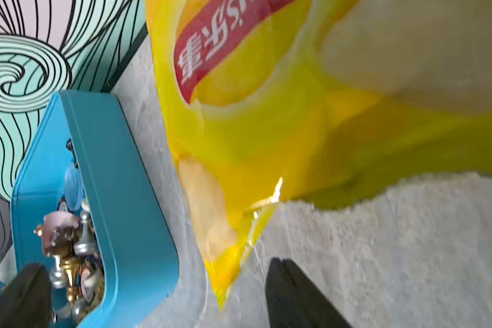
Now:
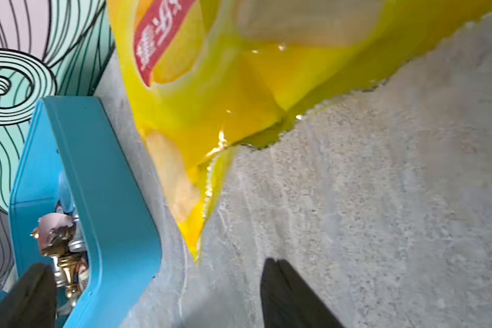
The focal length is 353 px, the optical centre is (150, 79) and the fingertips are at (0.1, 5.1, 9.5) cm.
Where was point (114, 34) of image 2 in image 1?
[149, 35]
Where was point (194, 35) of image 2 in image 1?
[258, 58]
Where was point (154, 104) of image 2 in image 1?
[195, 127]
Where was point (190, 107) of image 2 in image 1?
[243, 142]
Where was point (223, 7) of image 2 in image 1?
[303, 33]
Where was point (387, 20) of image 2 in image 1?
out of view
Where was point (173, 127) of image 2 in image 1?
[217, 160]
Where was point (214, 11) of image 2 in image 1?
[290, 36]
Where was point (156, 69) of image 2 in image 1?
[200, 86]
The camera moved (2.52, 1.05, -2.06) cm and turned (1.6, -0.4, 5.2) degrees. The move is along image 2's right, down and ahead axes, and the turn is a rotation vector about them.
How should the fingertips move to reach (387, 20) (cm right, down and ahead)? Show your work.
Match in image 1: out of view, so can't triangulate
Depth by eye ≈ 10.0 cm
Right of the camera ≈ 6.7 cm
Down from the camera ≈ -1.5 cm
From the fingertips = (right, down, depth) − fingertips = (6.7, -1.5, 10.0) − (0.1, 5.1, 9.5) = (6.6, -6.6, 0.5) cm
Between the fingers? no
